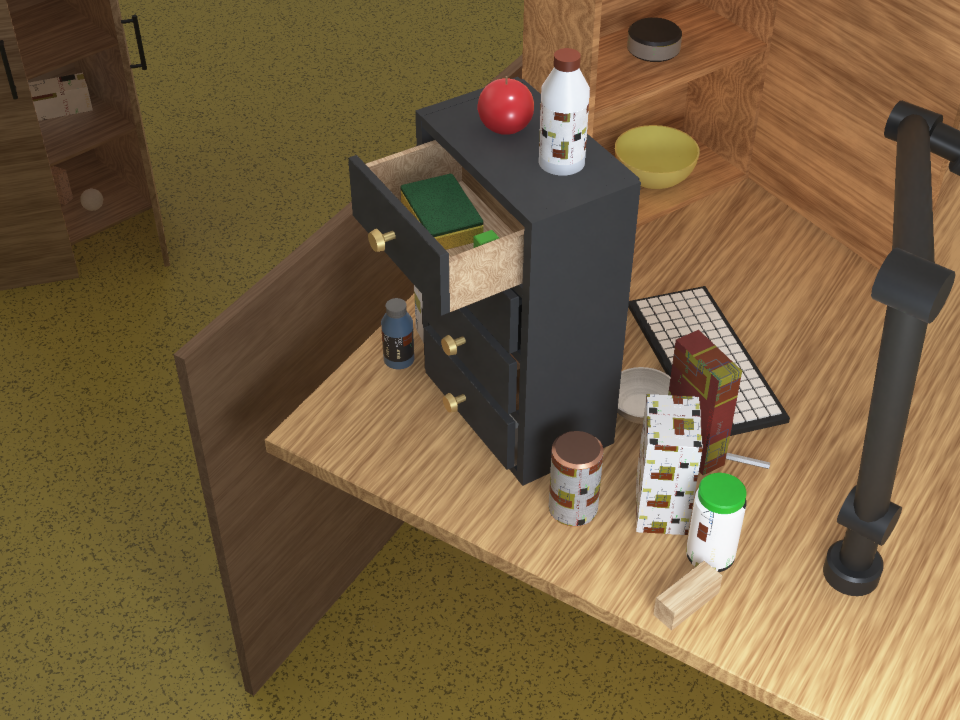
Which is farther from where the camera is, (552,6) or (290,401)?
(290,401)

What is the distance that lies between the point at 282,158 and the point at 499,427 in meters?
2.055

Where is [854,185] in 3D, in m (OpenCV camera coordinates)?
(0.593, -0.276, 2.140)

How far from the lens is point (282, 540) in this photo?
232.7cm

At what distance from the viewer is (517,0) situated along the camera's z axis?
14.121 ft

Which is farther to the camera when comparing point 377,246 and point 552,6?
point 552,6

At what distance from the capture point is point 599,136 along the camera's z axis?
2.323 metres

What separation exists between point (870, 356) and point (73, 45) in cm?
204.8

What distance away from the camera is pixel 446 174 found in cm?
172.5

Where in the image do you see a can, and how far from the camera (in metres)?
(575, 478), 1.718 metres

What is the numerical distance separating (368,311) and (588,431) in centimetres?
58.0

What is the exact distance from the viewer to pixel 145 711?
2.436m

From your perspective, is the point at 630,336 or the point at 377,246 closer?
the point at 377,246

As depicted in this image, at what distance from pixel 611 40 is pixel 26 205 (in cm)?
159.1

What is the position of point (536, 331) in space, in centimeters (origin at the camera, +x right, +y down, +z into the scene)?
(6.9, -3.5, 165.3)

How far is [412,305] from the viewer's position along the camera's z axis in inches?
83.07

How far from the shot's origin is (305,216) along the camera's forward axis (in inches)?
137.39

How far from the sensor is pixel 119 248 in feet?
11.134
